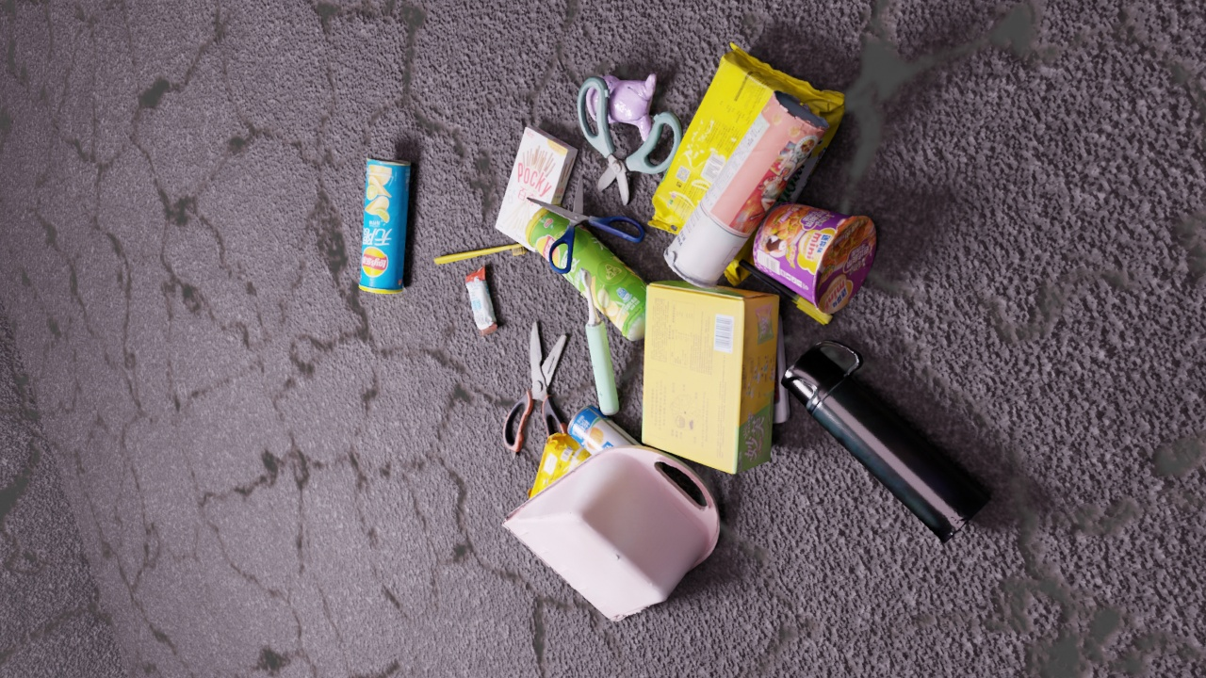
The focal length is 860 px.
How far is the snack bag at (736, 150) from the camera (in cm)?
100.5
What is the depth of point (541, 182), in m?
1.21
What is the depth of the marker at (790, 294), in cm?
99.3
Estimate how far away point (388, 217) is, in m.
1.36
